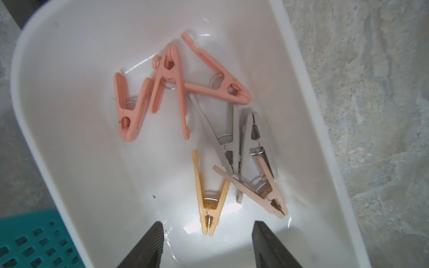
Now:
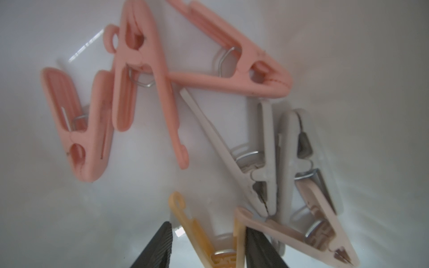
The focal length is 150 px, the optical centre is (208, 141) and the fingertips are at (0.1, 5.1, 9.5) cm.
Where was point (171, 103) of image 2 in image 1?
[183, 101]
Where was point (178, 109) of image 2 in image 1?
[187, 105]
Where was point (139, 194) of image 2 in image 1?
[156, 155]
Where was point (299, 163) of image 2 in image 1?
[252, 141]
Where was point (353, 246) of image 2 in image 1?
[288, 204]
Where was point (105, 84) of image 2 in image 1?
[148, 85]
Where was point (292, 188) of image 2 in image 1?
[247, 156]
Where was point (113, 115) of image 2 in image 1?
[150, 102]
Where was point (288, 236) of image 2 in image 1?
[245, 187]
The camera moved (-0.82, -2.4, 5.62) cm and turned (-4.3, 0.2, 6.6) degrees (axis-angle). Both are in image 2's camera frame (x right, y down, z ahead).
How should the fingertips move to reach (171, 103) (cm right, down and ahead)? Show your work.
Same point in image 1: (183, 101)
Lens distortion: small, but non-square pixels can throw off triangulation
Depth: about 7.5 cm
Right of the camera = (x - centre x) * depth / focal length = (171 - 208) * 7.5 / 150 = -1.9 cm
Down from the camera = (y - centre y) * depth / focal length = (103 - 141) * 7.5 / 150 = -1.9 cm
From the fingertips = (right, down, depth) - fingertips = (-1.9, -1.9, 7.5) - (0.1, 5.1, 9.5) = (-2.0, -7.0, -2.0) cm
Is that point where the fingertips would close? no
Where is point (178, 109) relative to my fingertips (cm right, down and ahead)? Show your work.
Same point in image 1: (187, 105)
Lens distortion: small
Without the rotation = (187, 105) rotated by (4.3, -0.2, -6.6) degrees = (181, 96)
Disparity in y = 96 - 109 = -13 px
Pixels from centre = 96 - 141 = -45 px
Depth = (focal length * move down - pixels from centre * move ahead) / disparity = (150 * (-2.4) - (-45) * 5.62) / (-13) = (-360 - (-252.9)) / (-13) = -107.1 / (-13) = 8.2 cm
Right of the camera: about -1.6 cm
Down from the camera: about -1.6 cm
From the fingertips = (right, down, depth) - fingertips = (-1.6, -1.6, 8.2) - (0.1, 5.1, 9.5) = (-1.7, -6.7, -1.3) cm
Is that point where the fingertips would close? no
